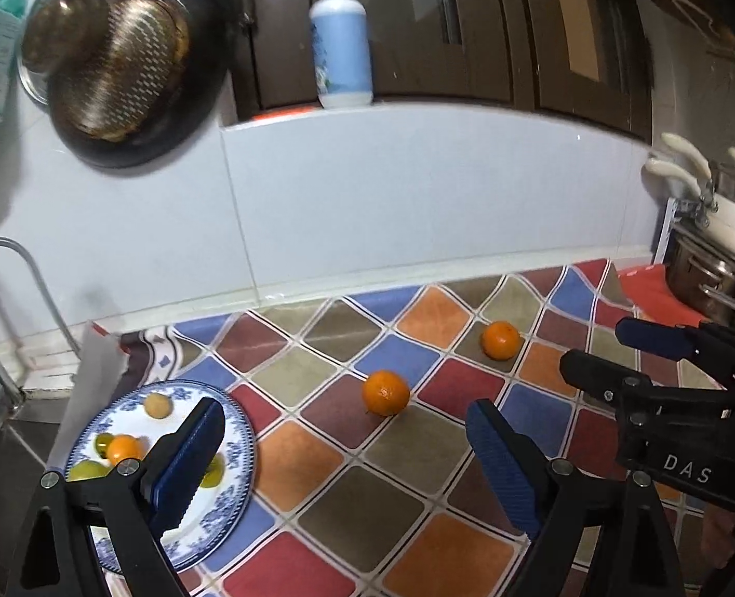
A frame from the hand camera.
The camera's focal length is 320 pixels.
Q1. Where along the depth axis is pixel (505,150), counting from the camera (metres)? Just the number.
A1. 0.331

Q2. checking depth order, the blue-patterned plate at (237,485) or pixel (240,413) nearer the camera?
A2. blue-patterned plate at (237,485)

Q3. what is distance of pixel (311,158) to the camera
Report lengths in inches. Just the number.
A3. 12.0

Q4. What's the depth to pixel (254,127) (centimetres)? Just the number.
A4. 27.4

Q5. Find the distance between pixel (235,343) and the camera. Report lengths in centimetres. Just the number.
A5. 35.4

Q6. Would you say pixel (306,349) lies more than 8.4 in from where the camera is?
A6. yes

